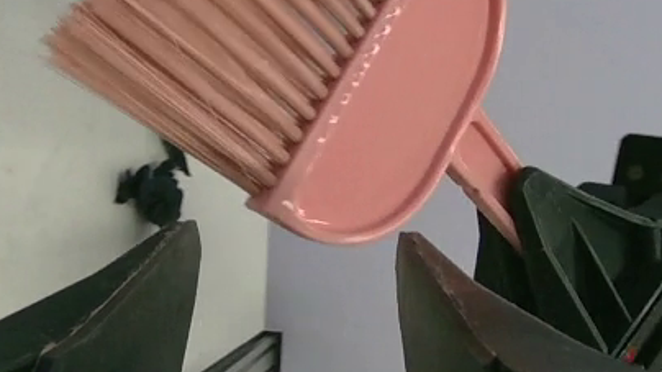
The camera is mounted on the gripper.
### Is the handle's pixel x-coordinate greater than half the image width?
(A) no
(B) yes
(B)

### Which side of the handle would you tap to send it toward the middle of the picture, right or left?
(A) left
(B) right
(B)

